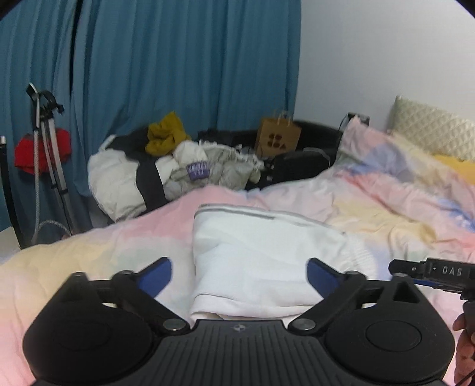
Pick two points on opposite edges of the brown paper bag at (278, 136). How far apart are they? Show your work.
True size: about 31.2 cm
Opposite edges: (257, 132), (298, 140)
Size in the image = sqrt((298 - 257)^2 + (140 - 132)^2) = 42 px
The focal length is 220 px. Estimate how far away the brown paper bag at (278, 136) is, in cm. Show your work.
Distance from the camera = focal length * true size / size in the image = 220 * 31.2 / 42 = 163.4 cm
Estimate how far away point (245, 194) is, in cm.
66.2
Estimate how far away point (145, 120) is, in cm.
127.4
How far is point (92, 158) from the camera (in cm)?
99.8
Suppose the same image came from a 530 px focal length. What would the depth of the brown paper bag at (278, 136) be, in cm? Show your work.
Distance from the camera = focal length * true size / size in the image = 530 * 31.2 / 42 = 393.7 cm
